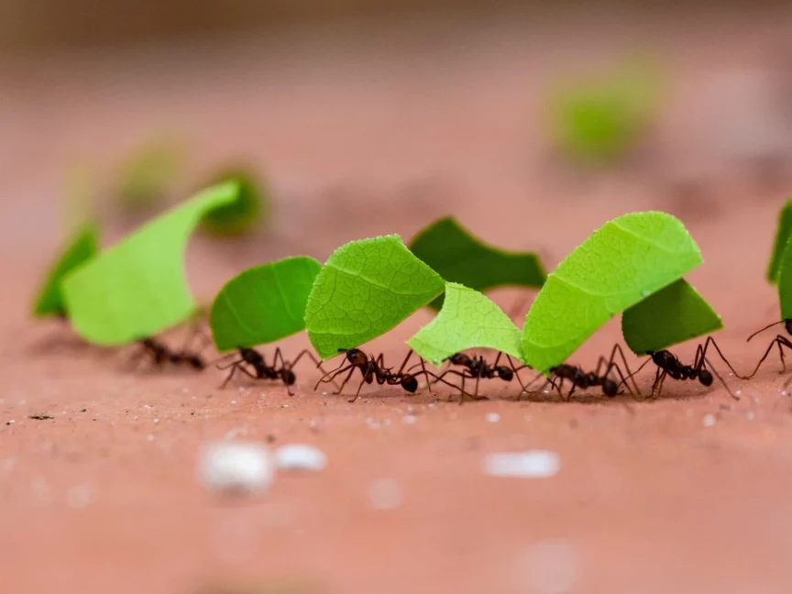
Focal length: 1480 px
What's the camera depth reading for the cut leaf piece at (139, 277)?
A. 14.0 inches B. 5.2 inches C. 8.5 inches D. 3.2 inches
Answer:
B.
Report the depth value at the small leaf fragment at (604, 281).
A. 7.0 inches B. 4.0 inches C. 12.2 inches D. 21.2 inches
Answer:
B.
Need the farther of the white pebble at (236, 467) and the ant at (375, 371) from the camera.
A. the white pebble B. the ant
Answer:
B.
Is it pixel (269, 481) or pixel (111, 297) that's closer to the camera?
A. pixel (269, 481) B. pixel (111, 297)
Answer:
A.
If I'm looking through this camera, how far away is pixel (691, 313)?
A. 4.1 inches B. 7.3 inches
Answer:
A.
